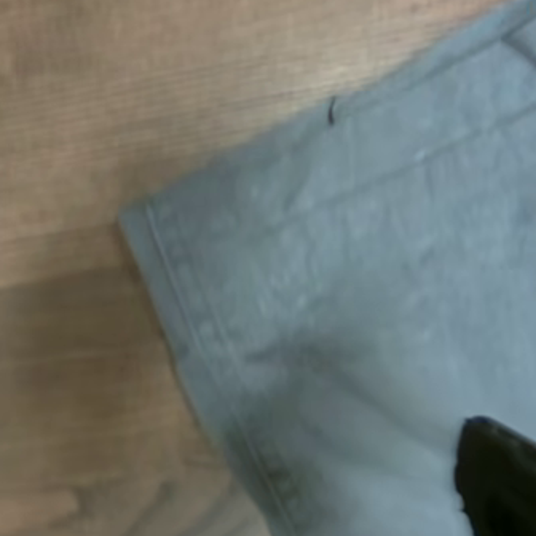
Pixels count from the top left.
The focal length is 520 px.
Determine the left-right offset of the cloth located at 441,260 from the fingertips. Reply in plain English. The lateral move that lines the hand up with the cloth located at 441,260 is 8.7cm to the right.
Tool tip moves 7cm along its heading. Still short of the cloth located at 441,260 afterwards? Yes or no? yes
